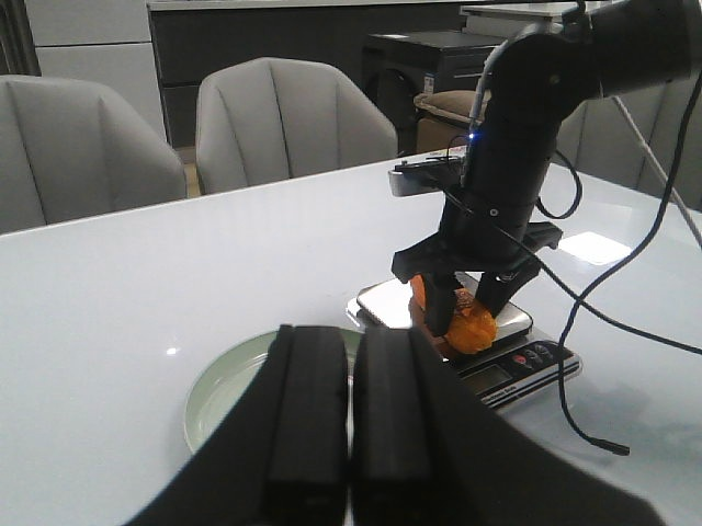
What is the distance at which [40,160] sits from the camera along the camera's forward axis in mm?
1045

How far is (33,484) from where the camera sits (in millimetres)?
404

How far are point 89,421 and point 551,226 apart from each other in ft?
1.41

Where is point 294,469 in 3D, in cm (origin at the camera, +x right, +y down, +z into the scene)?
(-0.8, 3.1, 7.4)

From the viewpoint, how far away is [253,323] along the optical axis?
0.59 metres

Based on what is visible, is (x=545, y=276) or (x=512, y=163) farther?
(x=545, y=276)

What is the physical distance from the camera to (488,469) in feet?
0.23

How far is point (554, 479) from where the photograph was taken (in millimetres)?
67

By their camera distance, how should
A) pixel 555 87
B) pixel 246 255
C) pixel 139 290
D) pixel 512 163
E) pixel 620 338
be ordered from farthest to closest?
pixel 246 255, pixel 139 290, pixel 620 338, pixel 512 163, pixel 555 87

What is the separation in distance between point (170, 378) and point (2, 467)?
142mm

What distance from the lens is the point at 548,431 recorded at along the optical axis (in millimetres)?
453

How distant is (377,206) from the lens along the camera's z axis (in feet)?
2.89

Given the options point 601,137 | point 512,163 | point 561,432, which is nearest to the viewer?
point 512,163

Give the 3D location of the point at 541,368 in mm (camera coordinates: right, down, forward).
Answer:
(170, 117, 485)

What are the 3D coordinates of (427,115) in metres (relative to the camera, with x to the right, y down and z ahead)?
(0.286, -0.469, 2.047)

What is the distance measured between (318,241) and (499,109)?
439 mm

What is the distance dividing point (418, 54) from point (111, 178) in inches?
58.16

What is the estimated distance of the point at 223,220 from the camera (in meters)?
0.83

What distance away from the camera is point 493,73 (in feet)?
1.18

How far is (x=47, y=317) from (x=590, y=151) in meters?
1.06

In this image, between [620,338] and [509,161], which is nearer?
[509,161]

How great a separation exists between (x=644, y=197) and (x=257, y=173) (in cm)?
79.4

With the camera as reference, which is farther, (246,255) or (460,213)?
(246,255)
